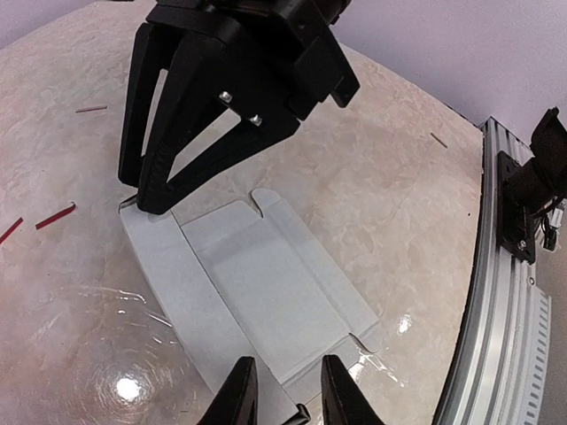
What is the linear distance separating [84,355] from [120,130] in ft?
0.670

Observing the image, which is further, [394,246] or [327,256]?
[394,246]

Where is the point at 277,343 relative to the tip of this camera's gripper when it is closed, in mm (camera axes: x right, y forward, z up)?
(-6, 111, -39)

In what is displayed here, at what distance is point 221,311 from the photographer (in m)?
0.128

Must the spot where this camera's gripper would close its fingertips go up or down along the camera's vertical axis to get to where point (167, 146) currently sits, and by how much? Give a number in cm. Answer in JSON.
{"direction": "up", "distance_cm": 7.6}

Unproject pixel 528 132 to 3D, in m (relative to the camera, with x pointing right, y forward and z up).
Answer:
(0.477, 0.468, 0.158)

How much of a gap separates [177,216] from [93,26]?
37.7cm

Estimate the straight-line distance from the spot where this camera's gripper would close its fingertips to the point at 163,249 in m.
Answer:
0.080

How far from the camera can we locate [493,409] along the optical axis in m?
0.203

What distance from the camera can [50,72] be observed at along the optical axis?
28.8 cm

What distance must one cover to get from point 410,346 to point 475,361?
78mm

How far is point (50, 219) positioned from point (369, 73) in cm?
45.3

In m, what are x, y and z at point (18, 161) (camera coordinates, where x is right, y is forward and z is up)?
(-0.253, 0.219, 0.049)

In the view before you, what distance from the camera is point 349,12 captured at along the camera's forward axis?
0.487 m

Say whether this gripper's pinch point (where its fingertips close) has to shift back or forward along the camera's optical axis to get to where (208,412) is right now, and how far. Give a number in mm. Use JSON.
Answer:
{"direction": "back", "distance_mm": 32}

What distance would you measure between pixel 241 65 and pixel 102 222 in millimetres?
184

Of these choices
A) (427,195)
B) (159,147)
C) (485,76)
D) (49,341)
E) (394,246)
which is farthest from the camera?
(485,76)

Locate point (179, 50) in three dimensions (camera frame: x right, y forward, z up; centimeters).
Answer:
(-3.6, 9.4, 5.6)

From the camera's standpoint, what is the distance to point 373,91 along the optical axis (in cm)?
40.9

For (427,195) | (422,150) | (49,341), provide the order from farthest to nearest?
(422,150) > (427,195) > (49,341)

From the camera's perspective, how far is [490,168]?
39.4 cm

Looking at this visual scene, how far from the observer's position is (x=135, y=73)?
12.1 cm

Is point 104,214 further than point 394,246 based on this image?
No

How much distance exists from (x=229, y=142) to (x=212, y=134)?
0.171 metres

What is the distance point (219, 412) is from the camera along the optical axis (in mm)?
62

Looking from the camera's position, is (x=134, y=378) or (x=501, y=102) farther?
(x=501, y=102)

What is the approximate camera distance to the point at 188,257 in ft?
0.453
